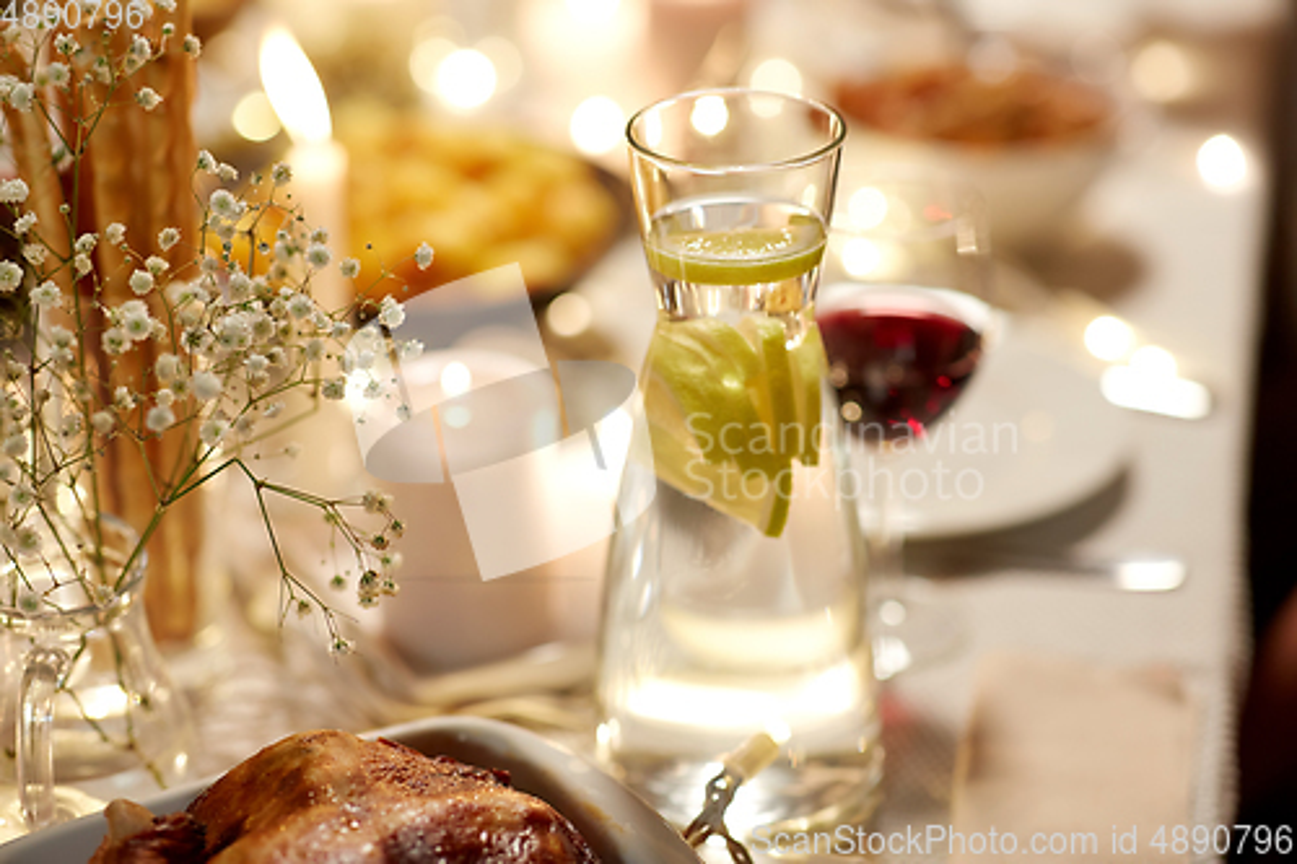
<question>Can you tell me which is farther away, the glass carafe located at (737, 481) or the white plate located at (1007, 447)?</question>
<answer>The white plate.</answer>
<question>Jaw opening for the lit candle located at (309, 154)? Roughly is fine.</question>
<answer>1 inch.</answer>
<question>check: width of the napkin located at (1075, 764) < 2 inches?</question>
<answer>No.</answer>
